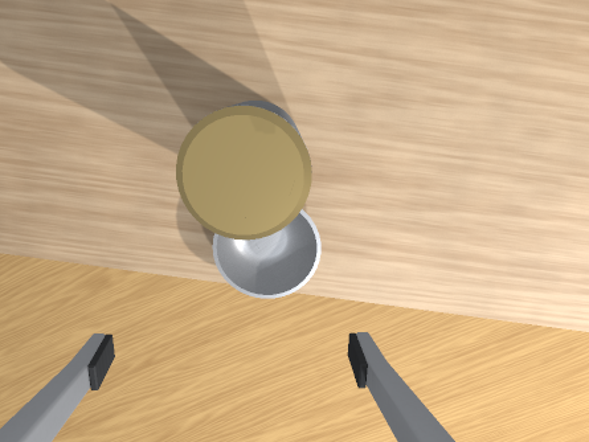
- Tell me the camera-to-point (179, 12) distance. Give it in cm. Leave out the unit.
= 29.0
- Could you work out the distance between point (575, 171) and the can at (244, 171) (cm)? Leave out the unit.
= 26.6
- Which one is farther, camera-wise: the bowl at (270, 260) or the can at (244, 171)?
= bowl
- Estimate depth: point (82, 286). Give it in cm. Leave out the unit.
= 35.0
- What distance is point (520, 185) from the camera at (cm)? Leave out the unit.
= 33.6
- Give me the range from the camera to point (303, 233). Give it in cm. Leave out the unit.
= 32.9
